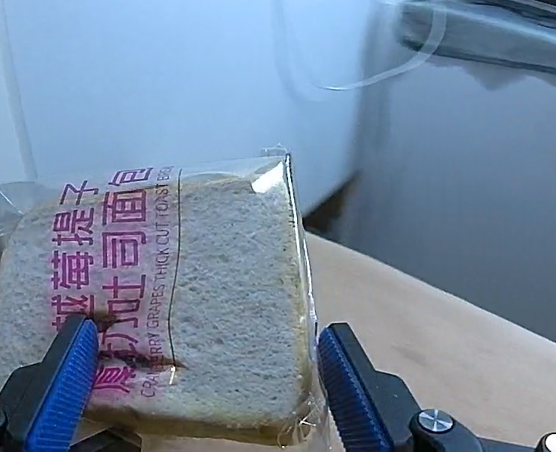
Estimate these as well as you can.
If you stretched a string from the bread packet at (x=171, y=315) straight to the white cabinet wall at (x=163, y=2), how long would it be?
around 33.1 cm

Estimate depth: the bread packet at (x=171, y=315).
around 11.5 cm

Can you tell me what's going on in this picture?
A clear package of sliced bread with pinkish-purple printing sits between two blue-padded gripper fingers, with a tan surface and pale panels behind it.

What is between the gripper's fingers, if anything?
A packaged piece of bread

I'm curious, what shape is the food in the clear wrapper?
Roughly rectangular, with rounded corners

